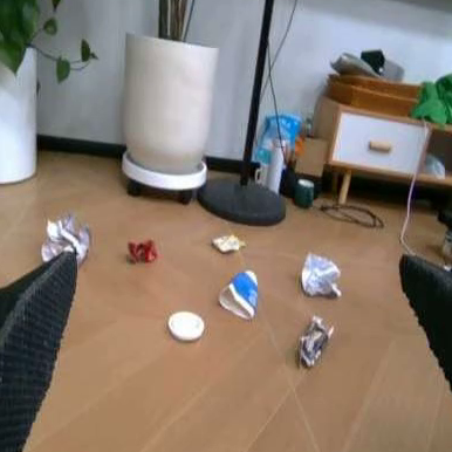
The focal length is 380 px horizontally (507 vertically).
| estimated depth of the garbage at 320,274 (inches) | 48 |
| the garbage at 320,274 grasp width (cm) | 12 |
